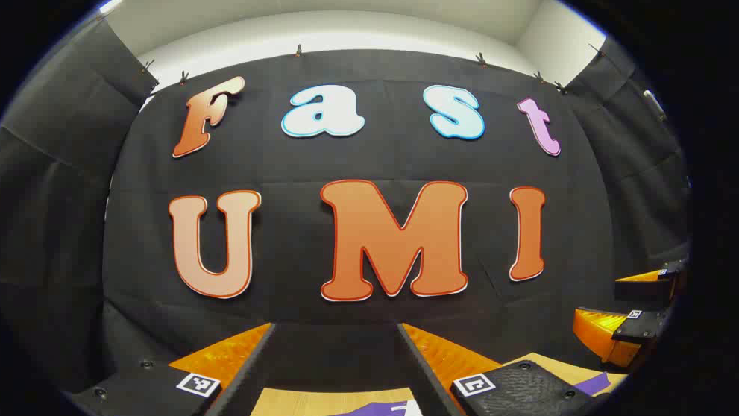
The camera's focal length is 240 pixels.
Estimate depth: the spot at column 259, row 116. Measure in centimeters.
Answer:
About 64.3 centimeters.
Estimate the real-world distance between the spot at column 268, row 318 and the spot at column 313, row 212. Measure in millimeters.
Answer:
About 357 millimeters.
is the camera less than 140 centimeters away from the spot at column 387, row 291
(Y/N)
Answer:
Y.
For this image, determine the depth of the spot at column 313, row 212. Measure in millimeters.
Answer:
About 587 millimeters.
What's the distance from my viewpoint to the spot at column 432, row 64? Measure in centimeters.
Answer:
About 74.7 centimeters.
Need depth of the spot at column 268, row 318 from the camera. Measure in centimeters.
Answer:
About 53.7 centimeters.
